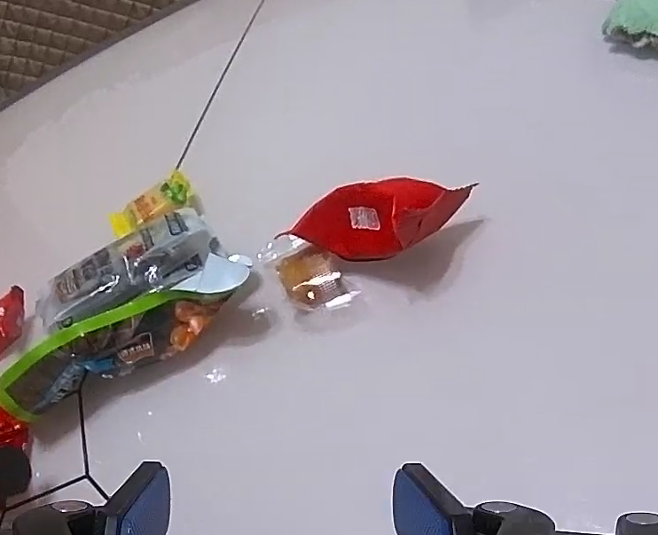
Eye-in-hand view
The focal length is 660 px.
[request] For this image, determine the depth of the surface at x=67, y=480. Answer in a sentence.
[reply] The surface at x=67, y=480 lies at roughly 24.3cm from the camera.
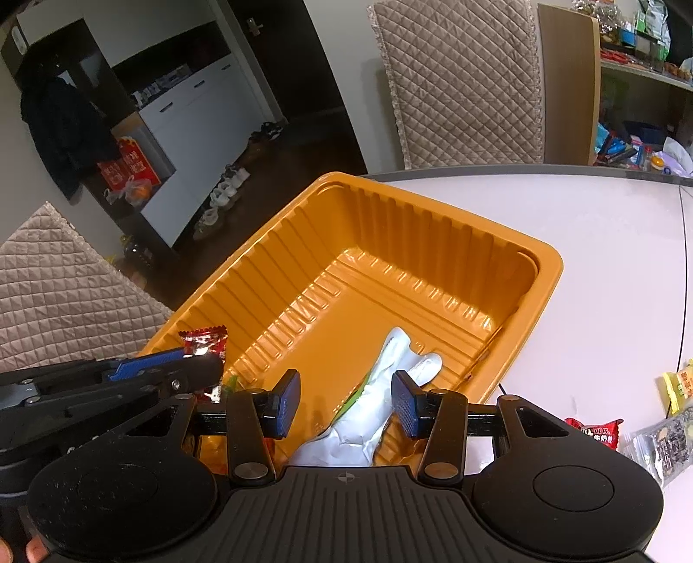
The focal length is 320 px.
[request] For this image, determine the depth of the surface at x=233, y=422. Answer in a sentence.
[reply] The surface at x=233, y=422 lies at roughly 7.7cm from the camera.
